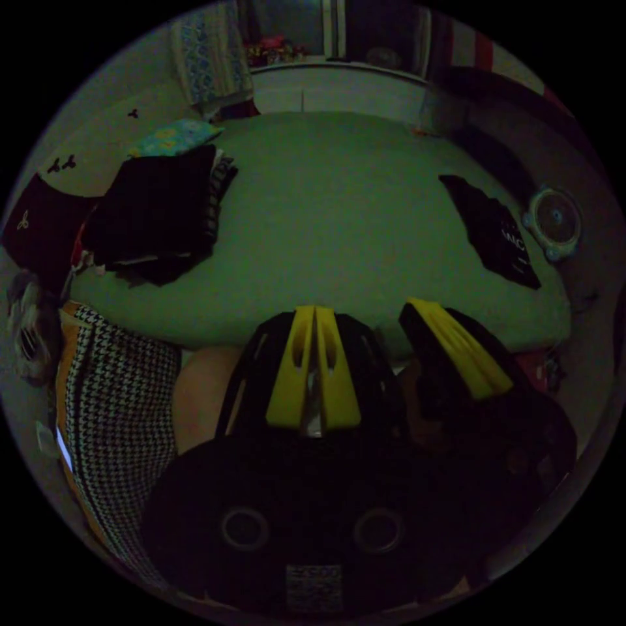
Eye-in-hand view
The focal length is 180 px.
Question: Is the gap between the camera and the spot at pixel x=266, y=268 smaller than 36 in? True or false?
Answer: true

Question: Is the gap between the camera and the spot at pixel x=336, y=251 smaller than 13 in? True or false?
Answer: false

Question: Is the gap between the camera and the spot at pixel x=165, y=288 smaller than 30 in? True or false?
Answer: true

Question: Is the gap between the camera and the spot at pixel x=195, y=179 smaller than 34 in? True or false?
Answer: true

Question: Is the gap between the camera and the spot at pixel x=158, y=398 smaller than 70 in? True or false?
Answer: true

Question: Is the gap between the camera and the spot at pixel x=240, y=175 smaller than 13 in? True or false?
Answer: false

